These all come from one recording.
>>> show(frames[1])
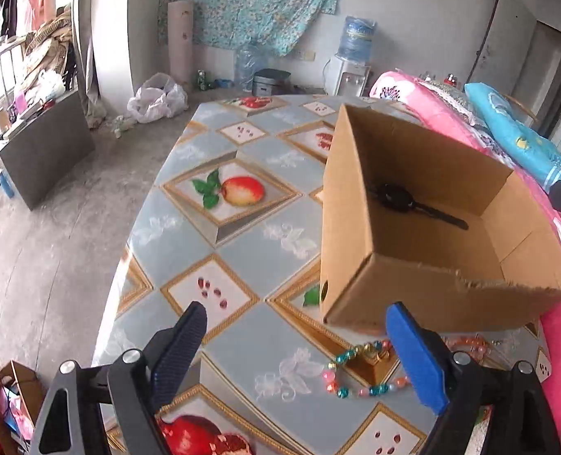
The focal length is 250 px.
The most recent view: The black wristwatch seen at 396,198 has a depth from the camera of thirty centimetres.
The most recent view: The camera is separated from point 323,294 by twenty-one centimetres.
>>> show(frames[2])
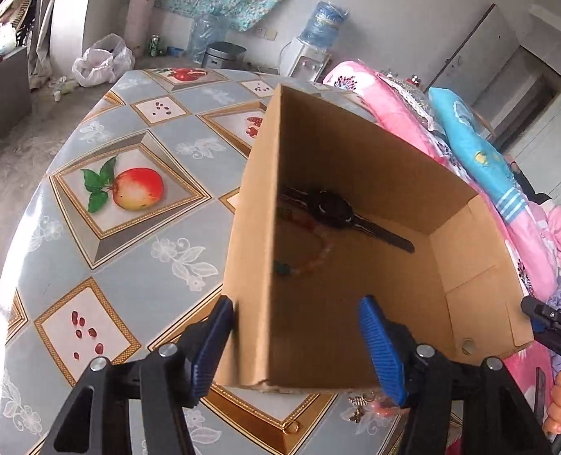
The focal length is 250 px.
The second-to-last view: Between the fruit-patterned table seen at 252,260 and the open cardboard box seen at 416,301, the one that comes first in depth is the open cardboard box.
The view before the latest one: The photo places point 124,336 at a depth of seventeen centimetres.
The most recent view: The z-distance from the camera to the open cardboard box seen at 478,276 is twenty-four centimetres.
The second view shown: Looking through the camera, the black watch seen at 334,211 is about twenty-seven centimetres away.
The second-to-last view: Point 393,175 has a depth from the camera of thirty-three centimetres.
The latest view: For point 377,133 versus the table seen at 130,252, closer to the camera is the table seen at 130,252.
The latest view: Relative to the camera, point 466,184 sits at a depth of twenty-six centimetres.
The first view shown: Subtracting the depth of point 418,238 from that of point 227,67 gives one hundred forty-three centimetres.
